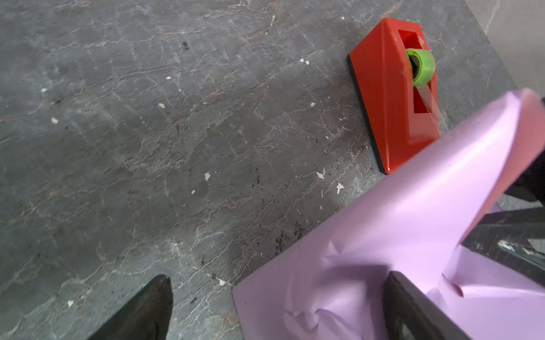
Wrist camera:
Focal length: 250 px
the green roll seen at (x=421, y=65) z-depth	245 mm
the red tape dispenser seen at (x=394, y=98) / the surface at (x=72, y=324) distance	312 mm
the surface at (x=279, y=99) depth value	260 mm
